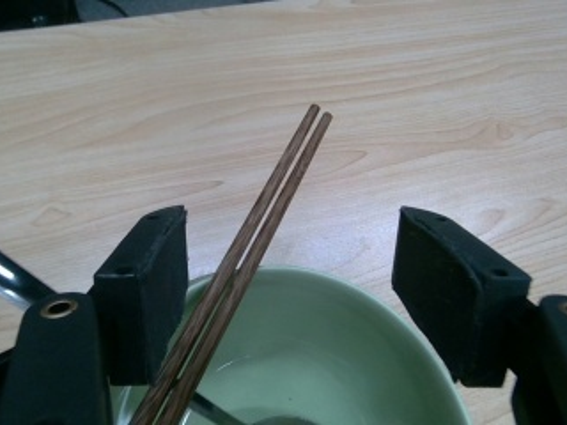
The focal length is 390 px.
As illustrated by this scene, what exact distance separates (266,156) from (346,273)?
91mm

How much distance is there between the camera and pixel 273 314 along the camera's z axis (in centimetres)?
15.5

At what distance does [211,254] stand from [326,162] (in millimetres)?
97

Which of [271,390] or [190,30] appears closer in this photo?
[271,390]

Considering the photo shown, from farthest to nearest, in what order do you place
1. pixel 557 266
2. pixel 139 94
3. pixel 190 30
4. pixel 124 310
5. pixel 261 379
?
pixel 190 30 > pixel 139 94 > pixel 557 266 > pixel 261 379 > pixel 124 310

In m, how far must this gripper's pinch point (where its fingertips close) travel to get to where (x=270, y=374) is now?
0.087

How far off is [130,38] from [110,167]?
0.125 meters

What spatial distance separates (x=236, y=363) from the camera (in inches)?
6.62

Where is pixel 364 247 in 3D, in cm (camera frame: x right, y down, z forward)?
(4.6, 2.0, 22.8)

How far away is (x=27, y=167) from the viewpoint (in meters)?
0.230

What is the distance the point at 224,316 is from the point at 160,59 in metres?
0.244

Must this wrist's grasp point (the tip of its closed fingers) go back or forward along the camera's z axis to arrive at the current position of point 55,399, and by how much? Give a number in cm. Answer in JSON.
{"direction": "back", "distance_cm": 6.7}

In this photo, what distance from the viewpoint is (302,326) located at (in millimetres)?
159

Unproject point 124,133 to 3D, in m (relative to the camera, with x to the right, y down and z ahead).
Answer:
(-0.106, -0.053, 0.250)

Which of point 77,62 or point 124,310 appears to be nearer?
point 124,310

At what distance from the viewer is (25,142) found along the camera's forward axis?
239 mm

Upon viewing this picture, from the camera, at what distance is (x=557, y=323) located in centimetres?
6.5

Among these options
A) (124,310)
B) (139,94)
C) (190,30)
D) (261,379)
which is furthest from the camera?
(190,30)

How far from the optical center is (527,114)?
0.966 ft

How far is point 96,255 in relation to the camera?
207mm

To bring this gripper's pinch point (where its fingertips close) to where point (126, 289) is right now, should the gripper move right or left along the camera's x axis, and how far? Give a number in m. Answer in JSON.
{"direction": "left", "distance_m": 0.029}

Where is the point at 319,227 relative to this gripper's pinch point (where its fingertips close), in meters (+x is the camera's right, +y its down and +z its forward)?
(0.020, 0.001, 0.117)

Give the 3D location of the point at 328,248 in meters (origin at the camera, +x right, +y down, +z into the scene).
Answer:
(0.026, 0.021, 0.225)

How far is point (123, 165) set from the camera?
0.238m

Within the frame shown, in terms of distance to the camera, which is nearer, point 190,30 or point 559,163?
point 559,163

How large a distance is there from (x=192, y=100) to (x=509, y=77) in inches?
9.70

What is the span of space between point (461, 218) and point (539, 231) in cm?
4.7
